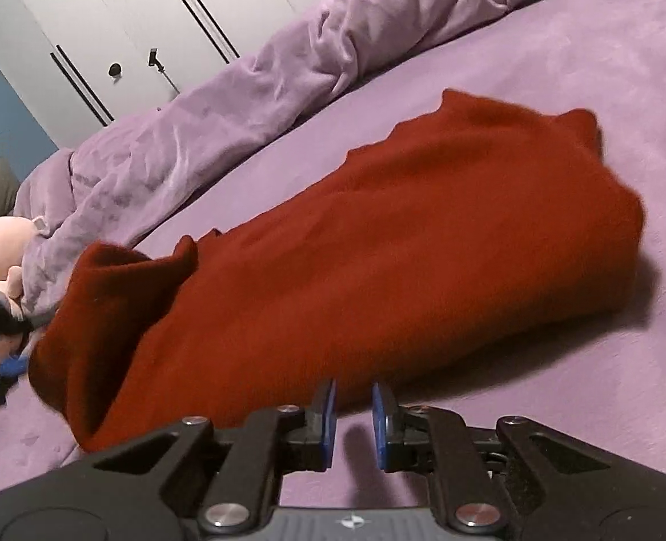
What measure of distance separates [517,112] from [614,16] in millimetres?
303

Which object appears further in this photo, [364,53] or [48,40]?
[48,40]

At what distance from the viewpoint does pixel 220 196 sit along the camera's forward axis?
23.70 inches

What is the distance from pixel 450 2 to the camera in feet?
1.77

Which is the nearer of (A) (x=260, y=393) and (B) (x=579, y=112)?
(A) (x=260, y=393)

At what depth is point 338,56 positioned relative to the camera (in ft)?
1.96

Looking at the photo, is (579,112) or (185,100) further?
(185,100)

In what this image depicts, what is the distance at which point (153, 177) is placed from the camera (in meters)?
0.72

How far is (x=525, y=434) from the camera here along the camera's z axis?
0.08 metres

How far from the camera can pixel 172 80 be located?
2005 mm

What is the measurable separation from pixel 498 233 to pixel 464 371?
5.8 cm

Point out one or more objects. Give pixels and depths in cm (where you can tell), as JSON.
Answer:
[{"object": "bunched purple duvet", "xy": [291, 74], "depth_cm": 63.3}, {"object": "red garment", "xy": [348, 257]}]

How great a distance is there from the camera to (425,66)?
52.1cm

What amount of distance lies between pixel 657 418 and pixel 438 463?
9.0 cm

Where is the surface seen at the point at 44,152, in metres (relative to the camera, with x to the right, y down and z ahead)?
(-1.752, -0.733, 2.078)

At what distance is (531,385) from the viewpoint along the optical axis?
5.53 inches

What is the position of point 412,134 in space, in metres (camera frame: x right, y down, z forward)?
(0.061, -0.107, 0.317)

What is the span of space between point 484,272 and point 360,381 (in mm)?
65
